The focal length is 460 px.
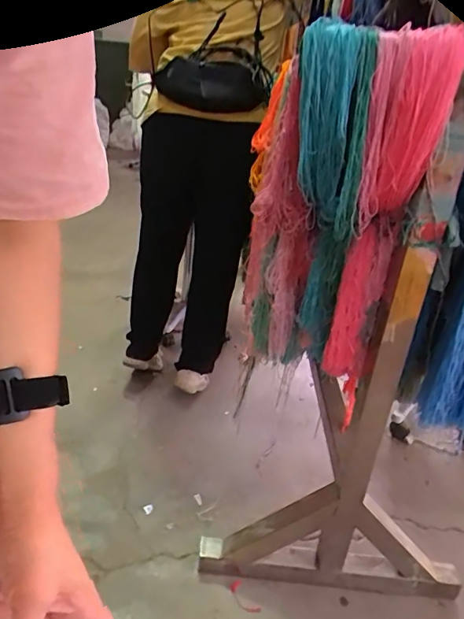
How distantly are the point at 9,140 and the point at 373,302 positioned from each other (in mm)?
681

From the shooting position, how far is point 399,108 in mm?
575

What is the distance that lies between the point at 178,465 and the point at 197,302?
47.7 centimetres

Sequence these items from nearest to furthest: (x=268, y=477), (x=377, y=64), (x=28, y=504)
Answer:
(x=28, y=504) < (x=377, y=64) < (x=268, y=477)

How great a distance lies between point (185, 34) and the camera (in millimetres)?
1146

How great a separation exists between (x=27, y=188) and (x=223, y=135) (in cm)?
111.9

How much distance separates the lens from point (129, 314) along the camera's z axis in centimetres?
151.2

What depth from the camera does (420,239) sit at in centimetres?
68.1

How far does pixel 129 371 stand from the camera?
5.039ft

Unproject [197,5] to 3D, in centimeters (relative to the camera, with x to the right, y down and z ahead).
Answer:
(-8.3, -74.0, 112.5)

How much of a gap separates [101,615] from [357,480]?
77.2 centimetres

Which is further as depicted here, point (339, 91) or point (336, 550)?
point (336, 550)

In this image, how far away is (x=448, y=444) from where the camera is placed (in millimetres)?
1429

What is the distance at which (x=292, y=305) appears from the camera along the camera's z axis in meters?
0.954

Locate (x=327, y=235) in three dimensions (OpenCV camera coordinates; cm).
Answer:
(16.6, -12.8, 80.5)

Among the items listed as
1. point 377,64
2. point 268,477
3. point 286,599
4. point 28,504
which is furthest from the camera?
point 268,477

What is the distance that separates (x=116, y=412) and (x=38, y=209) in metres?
1.236

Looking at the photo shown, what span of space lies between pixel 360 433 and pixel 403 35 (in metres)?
0.773

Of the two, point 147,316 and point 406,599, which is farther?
point 147,316

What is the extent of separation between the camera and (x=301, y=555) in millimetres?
1033

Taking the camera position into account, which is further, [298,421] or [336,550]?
[298,421]

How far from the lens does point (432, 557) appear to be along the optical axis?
3.463ft

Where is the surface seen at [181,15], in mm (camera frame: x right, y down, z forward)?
(-126, -732, 1151)
